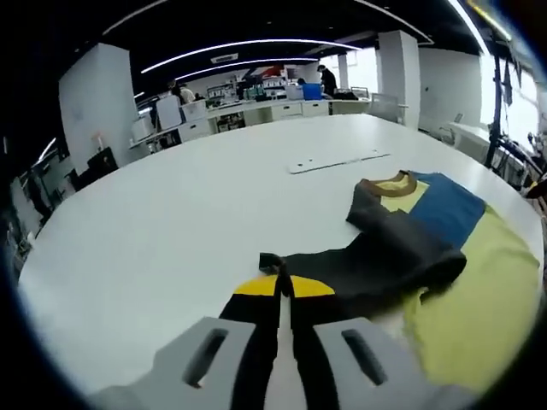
depth diff the surface at <193, 197> - the surface at <171, 336> (inches):
8.4
grey sleeve in view:
true
the surface at <291, 247> depth value (inches):
8.4
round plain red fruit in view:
false
